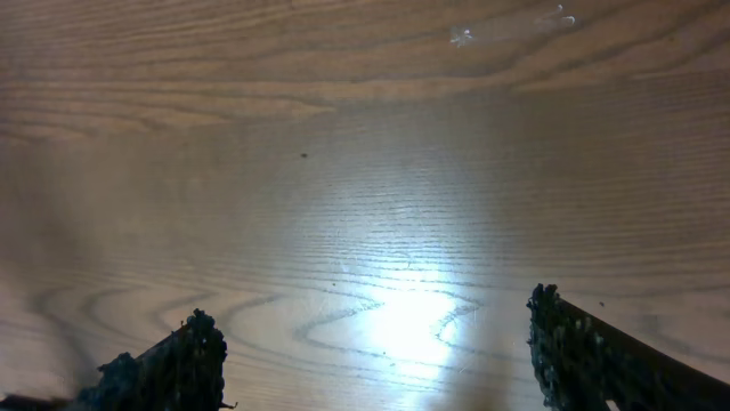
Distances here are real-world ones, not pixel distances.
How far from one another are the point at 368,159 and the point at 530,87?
136 millimetres

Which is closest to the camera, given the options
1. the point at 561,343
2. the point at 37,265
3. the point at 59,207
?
the point at 561,343

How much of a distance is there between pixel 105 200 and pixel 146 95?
139 millimetres

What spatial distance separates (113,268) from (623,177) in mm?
529

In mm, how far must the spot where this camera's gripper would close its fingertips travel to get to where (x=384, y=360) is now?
305

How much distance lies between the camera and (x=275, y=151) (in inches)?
13.44

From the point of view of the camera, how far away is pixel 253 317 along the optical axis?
40.4cm

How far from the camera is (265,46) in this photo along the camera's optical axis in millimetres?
317

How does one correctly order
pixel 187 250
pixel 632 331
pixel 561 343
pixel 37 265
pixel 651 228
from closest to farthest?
pixel 561 343 < pixel 651 228 < pixel 632 331 < pixel 187 250 < pixel 37 265

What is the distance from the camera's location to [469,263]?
32.1 centimetres

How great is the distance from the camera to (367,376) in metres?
0.38

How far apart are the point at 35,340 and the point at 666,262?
2.473 feet

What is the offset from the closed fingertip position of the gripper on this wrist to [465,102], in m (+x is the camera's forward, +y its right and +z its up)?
(0.191, 0.081, 0.113)

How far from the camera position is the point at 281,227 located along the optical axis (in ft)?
1.19

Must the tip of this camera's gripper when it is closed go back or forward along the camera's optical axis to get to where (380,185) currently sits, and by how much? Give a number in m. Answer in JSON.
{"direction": "forward", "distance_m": 0.229}

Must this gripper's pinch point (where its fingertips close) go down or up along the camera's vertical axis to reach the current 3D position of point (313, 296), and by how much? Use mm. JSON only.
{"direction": "down", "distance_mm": 59}

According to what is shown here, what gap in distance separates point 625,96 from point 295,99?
251 mm

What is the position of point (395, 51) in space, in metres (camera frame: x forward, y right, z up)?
(0.290, 0.027, 0.119)

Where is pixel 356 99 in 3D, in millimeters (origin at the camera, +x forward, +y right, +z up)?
(308, -4, 86)

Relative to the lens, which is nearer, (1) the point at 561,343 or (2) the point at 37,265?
(1) the point at 561,343

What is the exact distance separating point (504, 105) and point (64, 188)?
1.579ft

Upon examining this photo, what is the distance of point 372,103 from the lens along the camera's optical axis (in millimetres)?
306

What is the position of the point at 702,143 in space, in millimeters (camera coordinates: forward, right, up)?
(252, 234, 42)

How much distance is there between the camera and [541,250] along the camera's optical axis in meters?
0.30

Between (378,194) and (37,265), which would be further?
(37,265)

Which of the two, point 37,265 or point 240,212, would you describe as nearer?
point 240,212

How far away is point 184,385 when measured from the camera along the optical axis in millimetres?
81
